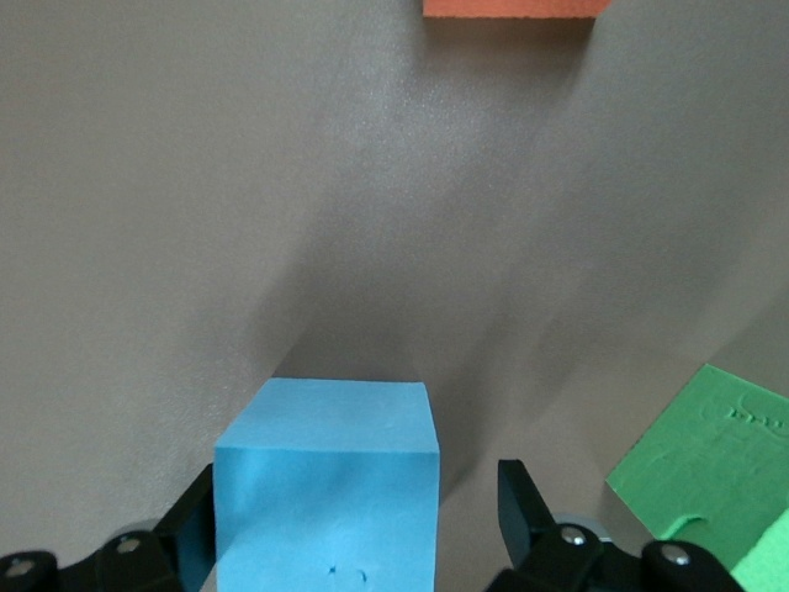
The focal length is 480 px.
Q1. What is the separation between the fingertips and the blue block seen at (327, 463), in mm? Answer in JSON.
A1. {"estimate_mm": 47}

